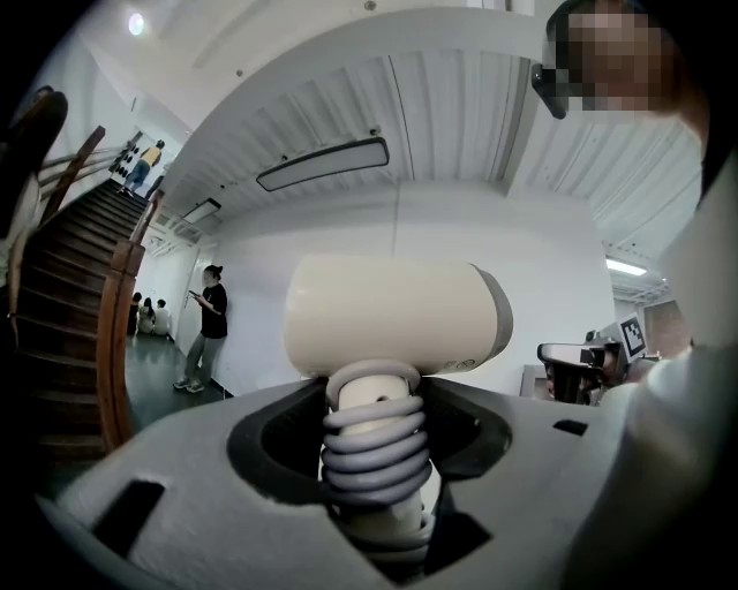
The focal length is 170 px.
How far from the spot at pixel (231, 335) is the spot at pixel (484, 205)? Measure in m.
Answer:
3.05 m
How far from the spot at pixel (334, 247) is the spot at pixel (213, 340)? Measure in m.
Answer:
2.20 m
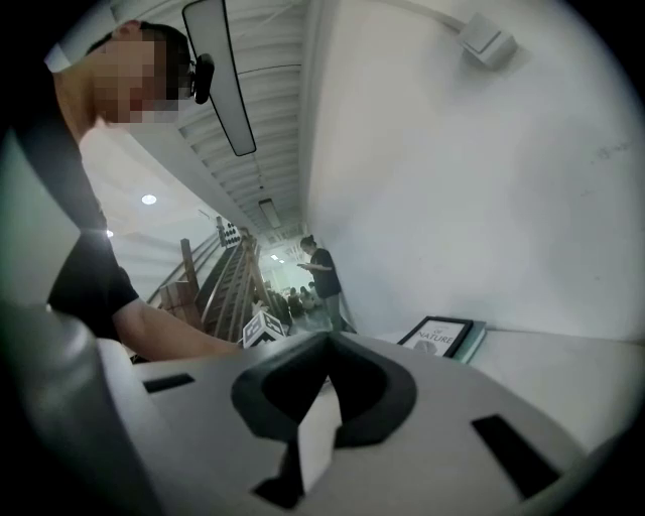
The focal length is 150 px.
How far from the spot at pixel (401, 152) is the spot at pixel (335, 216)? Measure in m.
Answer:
0.91 m
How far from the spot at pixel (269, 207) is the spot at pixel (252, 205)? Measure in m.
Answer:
0.59 m
